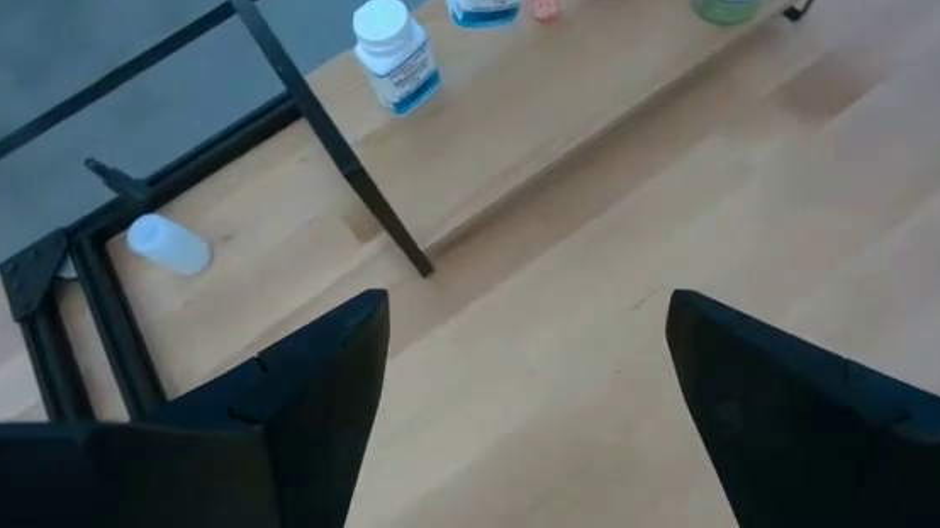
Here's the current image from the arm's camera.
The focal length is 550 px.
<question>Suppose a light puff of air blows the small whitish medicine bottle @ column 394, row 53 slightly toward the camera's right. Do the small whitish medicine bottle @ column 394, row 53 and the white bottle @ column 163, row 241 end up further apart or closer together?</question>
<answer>Further apart.</answer>
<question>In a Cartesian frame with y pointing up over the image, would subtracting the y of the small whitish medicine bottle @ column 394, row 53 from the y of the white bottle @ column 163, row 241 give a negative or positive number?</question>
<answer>Negative.</answer>
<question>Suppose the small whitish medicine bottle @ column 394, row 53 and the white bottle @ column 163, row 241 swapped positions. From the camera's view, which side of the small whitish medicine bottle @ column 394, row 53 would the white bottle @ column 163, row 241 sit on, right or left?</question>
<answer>Right.</answer>
